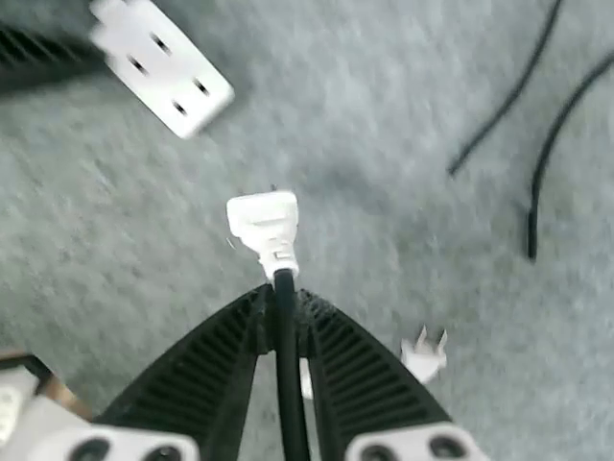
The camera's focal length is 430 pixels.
Query: Find the depth of the surface at (319, 151). Use a full sentence.
Result: The distance between the camera and the surface at (319, 151) comes out to 20.6 centimeters.
Query: Could you tell me how far apart the surface at (88, 412) and the plug at (264, 224) really are? Use a full sentence.
Result: The segment joining the surface at (88, 412) and the plug at (264, 224) has a length of 16.7 centimeters.
Query: Please give distance of the surface at (495, 49) from the surface at (264, 187). Use a full sentence.
Result: In the real scene, the surface at (495, 49) and the surface at (264, 187) are separated by 12.6 centimeters, point to point.
Query: Estimate depth: the plug at (264, 224). Use a full sentence.
Result: The plug at (264, 224) has a depth from the camera of 14.2 centimeters.
Query: Where along the depth axis is the surface at (264, 187), counting from the camera? Use a full sentence.
Result: Along the camera's viewing axis, the surface at (264, 187) is 20.8 centimeters out.
Query: Say whether the surface at (329, 328) is located less than 20 centimeters from the camera that shot this.
Result: yes
